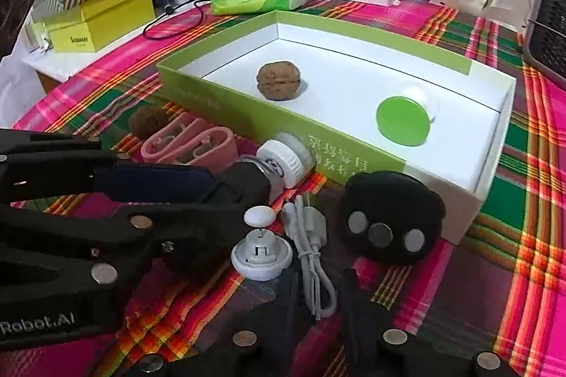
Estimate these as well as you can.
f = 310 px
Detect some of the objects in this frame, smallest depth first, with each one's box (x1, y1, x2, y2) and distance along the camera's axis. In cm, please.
black oval device: [339, 171, 446, 265], 12.7 cm
green round lid: [376, 96, 431, 146], 17.1 cm
brown walnut: [128, 105, 170, 140], 18.1 cm
pink plastic object: [141, 112, 209, 163], 18.8 cm
brown walnut: [257, 61, 300, 101], 19.9 cm
green shallow box: [158, 11, 515, 244], 24.8 cm

